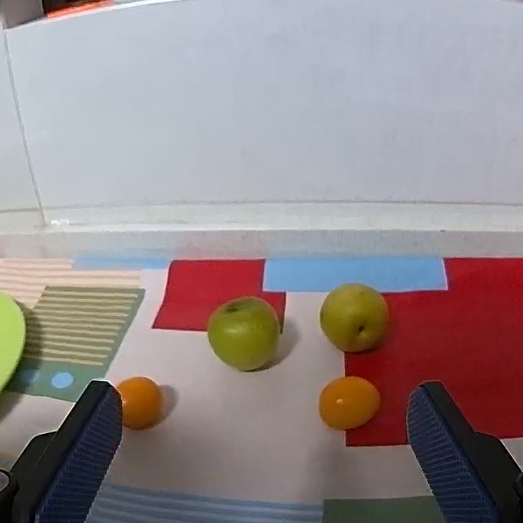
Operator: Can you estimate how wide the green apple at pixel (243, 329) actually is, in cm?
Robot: About 4.8 cm.
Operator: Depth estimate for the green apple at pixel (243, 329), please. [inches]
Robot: About 12.0 in.
